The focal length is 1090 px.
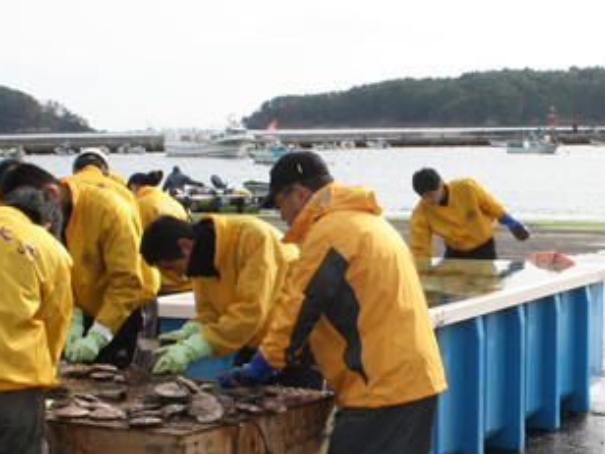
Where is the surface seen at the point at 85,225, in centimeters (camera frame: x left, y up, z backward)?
(126, 1, -654)

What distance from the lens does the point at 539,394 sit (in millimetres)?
7733

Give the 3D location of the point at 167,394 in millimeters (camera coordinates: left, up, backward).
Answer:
(562, -705, -4661)

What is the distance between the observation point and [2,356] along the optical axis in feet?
13.7

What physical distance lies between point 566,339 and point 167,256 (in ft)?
13.1

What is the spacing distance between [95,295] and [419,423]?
2596mm

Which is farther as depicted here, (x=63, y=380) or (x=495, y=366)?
(x=495, y=366)

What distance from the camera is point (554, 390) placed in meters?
7.80

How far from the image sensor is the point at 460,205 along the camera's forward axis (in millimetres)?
9922

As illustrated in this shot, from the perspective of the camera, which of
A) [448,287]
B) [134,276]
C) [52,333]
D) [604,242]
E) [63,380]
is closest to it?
[52,333]

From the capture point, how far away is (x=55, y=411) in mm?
4494

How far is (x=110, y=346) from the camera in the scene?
6529 mm

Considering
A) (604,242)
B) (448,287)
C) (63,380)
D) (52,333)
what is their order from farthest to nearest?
(604,242) > (448,287) > (63,380) > (52,333)

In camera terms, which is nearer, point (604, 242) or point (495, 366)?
point (495, 366)

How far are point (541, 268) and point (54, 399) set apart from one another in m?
4.68

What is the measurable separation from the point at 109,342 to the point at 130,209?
2.78 feet

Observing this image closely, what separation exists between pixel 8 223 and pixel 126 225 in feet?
6.63

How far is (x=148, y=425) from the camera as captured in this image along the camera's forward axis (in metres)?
4.27

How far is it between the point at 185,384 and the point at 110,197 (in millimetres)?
1887

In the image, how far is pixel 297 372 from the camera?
208 inches

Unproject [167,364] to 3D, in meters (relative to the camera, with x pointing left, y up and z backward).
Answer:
(0.64, -0.66, -5.30)

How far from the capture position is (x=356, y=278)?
4620mm

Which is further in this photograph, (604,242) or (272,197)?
(604,242)
